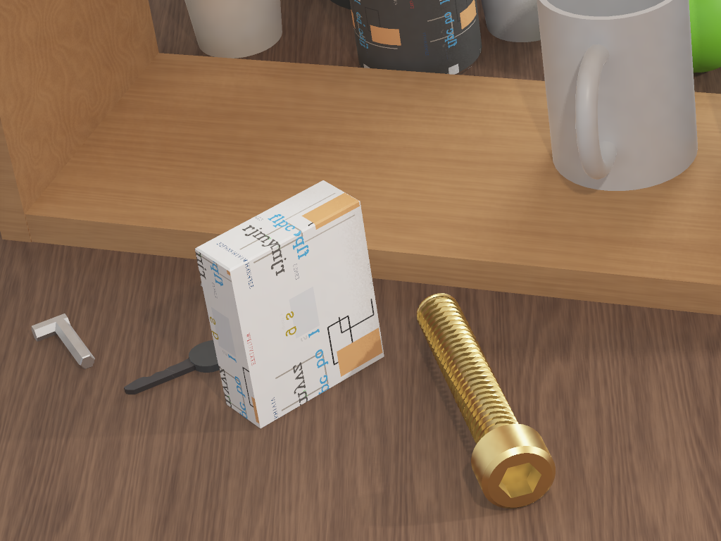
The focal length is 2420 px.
Compute the depth of the hex key located at 66,337 in camera coordinates.
Answer:
110.7 centimetres
camera to the mug located at 619,90 distance pls
Answer:
109.9 centimetres
What's the distance from my viewpoint to the box located at 291,302?
Answer:
102.4 centimetres
How far back from the lens is the bolt located at 486,411?
Answer:
99.2 centimetres
I want to know how far the point at 324,322 is from the camera.
Answer:
104.1 centimetres
Need depth of the point at 527,112 from the camera.
Answer:
119.9 centimetres
How far into the scene is the point at 115,221, counting from the camera?
Answer:
116.6 centimetres
Not the pixel distance, the real one: how far is the box located at 291,302 from the point at 530,23?
Answer:
32.0 centimetres
